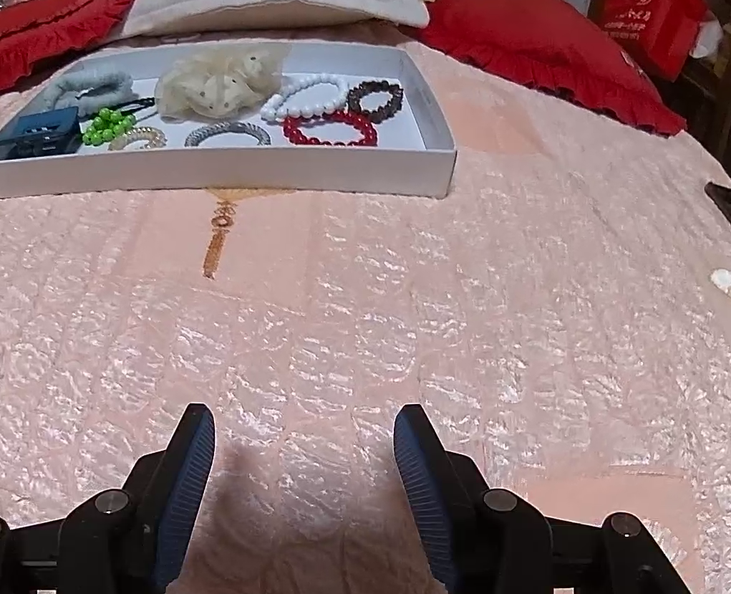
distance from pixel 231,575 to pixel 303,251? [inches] 6.2in
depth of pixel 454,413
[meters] 0.175m
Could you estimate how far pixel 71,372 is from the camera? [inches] 6.3in
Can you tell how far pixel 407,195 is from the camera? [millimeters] 270mm
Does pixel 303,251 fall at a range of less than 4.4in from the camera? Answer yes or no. no
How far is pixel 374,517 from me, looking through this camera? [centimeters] 14.4cm
